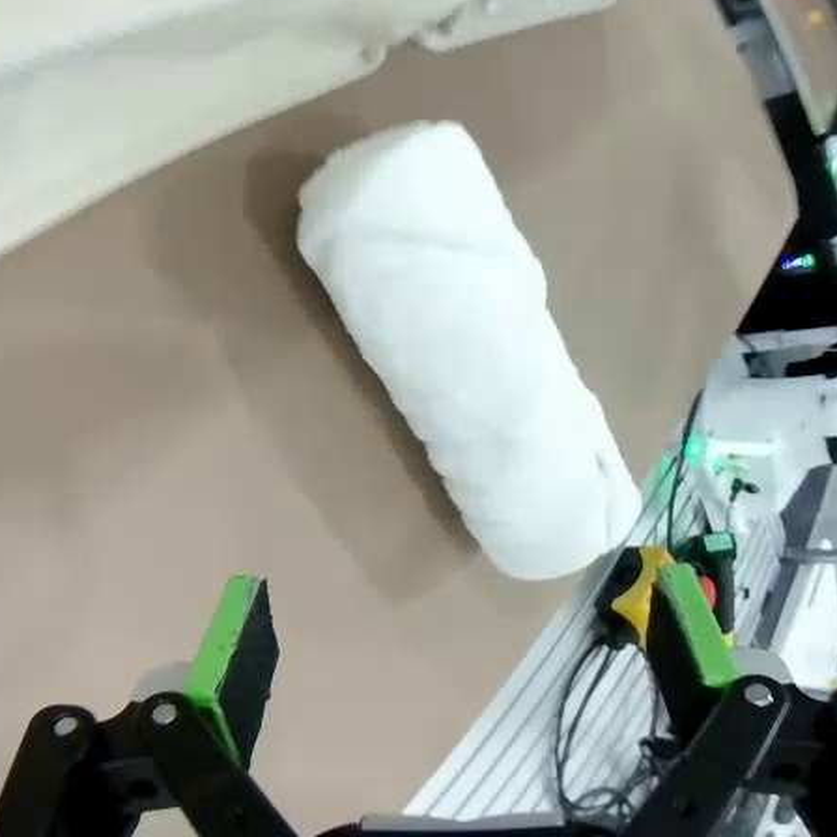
(1) Looking at the picture, what's the actual width of the white towel near [462, 400]?
Solution: 0.076 m
